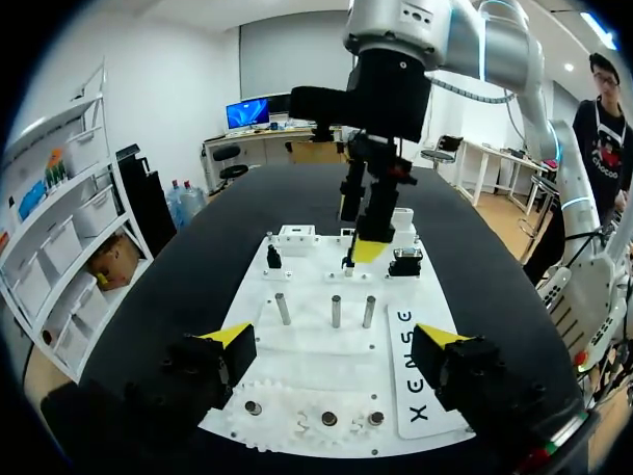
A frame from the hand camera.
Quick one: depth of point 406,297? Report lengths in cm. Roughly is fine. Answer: 23cm
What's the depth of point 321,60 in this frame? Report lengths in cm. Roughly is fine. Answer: 233cm
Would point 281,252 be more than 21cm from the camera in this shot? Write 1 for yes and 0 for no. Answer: 1
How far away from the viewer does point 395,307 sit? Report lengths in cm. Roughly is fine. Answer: 22cm
